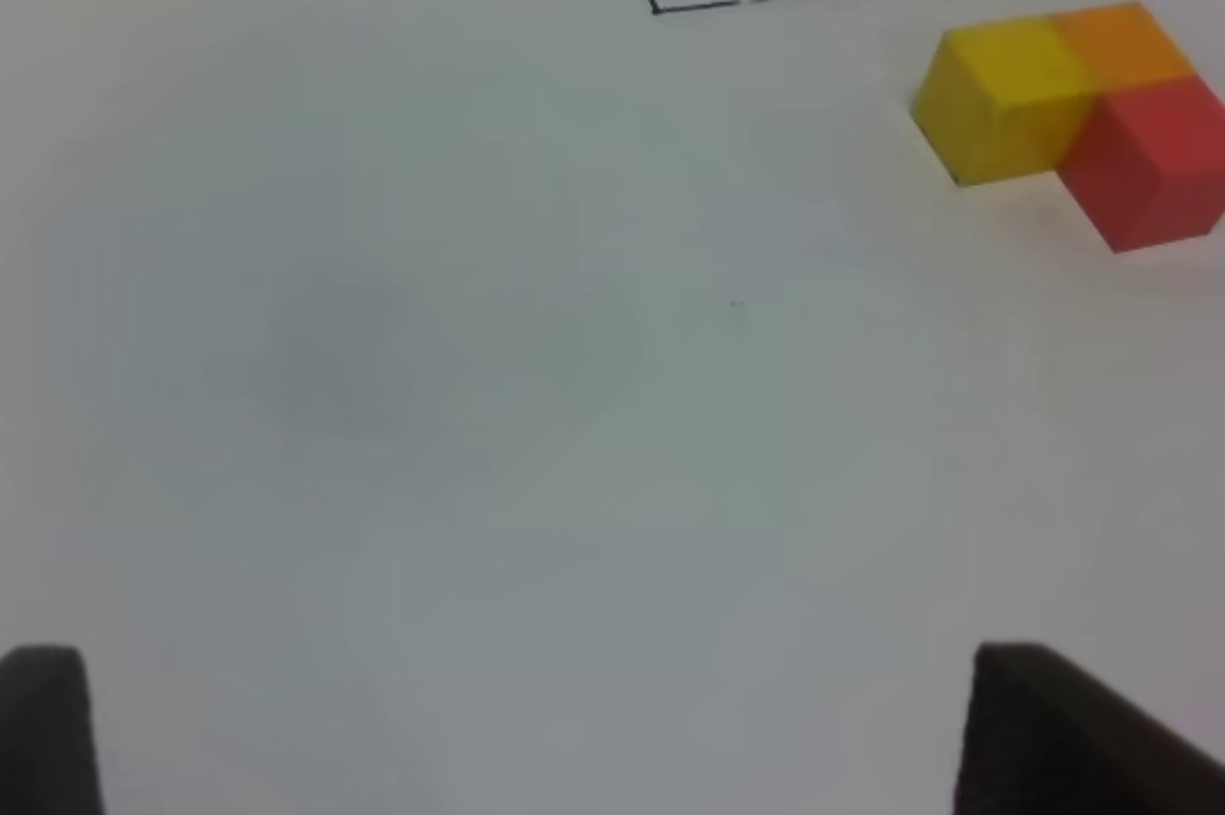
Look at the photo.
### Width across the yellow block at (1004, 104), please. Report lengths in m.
~0.061 m

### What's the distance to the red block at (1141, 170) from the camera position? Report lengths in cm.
~45.2 cm

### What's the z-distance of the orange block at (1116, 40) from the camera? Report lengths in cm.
~47.7 cm

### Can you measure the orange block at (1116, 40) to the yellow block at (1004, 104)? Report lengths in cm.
~5.3 cm

